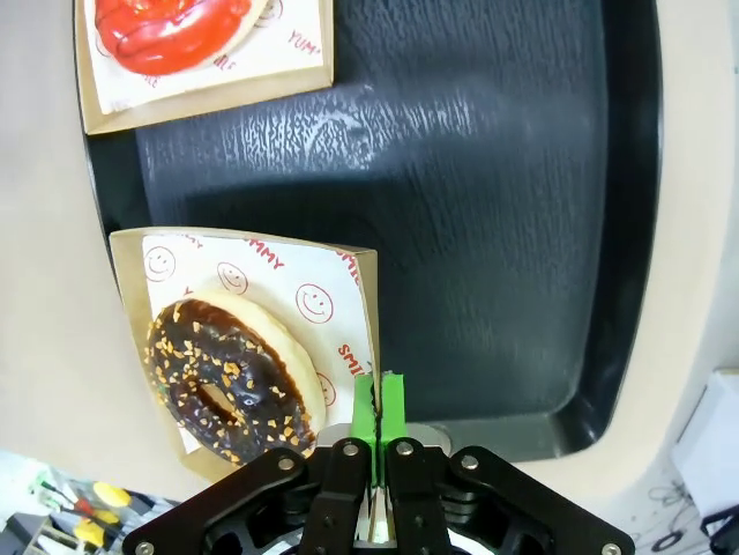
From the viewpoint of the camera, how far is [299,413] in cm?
15.3

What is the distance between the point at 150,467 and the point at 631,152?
43.6 cm

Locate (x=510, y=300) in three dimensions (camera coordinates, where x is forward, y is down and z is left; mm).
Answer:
(222, 7, -77)

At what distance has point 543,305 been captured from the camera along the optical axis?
22.2 centimetres

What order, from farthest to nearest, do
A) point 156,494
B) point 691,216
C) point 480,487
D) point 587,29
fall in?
1. point 156,494
2. point 691,216
3. point 587,29
4. point 480,487

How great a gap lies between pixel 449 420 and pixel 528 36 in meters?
0.23

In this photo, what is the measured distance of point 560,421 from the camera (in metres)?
0.25

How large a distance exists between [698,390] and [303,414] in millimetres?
1749

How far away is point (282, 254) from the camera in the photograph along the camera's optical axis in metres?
0.15

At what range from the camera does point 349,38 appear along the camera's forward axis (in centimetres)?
17.1

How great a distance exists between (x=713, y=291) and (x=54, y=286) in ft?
1.53

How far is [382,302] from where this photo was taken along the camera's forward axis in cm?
22.7

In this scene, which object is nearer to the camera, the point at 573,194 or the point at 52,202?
the point at 573,194

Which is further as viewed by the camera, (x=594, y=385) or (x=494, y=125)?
(x=594, y=385)

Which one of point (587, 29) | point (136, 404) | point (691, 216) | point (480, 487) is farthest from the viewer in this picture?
point (136, 404)

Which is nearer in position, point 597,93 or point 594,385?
point 597,93

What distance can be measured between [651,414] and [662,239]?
0.466 feet

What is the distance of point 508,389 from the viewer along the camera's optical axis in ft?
0.81

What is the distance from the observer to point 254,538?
86 millimetres

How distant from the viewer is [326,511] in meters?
0.08

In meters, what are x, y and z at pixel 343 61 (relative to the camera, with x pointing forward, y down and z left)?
(0.176, -0.105, 0.012)

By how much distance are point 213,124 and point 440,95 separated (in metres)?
0.11

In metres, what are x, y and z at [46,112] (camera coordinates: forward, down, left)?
(0.198, -0.114, 0.211)
